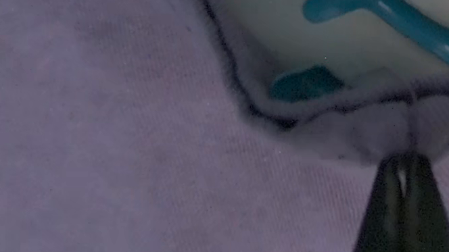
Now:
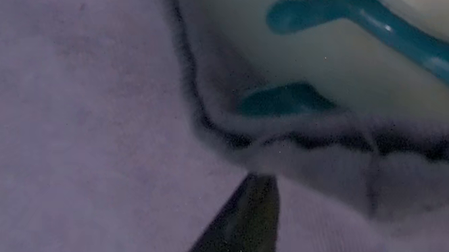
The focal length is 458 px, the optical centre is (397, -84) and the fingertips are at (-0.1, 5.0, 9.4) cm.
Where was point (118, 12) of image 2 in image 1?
[141, 0]
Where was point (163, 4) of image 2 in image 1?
[195, 3]
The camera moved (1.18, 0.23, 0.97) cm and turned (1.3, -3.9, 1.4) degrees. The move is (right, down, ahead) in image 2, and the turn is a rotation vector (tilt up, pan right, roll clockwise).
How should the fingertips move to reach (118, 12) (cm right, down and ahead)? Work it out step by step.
Same point in image 1: (141, 0)
Lens distortion: small
Corrected for the turn = (141, 0) rotated by (-1.3, 3.9, -1.4) degrees = (182, 13)
Shift in x = 182 − 118 = 64 px
Pixels from centre = 182 − 397 = -215 px
Depth = (focal length × move right − pixels from centre × move ahead) ÷ shift = (458 × 1.18 − (-215) × 0.97) ÷ 64 = (540.44 − (-208.55)) ÷ 64 = 748.99 ÷ 64 = 11.7 cm
Right of the camera ≈ -7.2 cm
Down from the camera ≈ 2.3 cm
From the fingertips = (right, down, depth) − fingertips = (-7.2, 2.3, 11.7) − (-0.1, 5.0, 9.4) = (-7.1, -2.7, 2.3) cm
If I closed now, would that point be between the fingertips? no
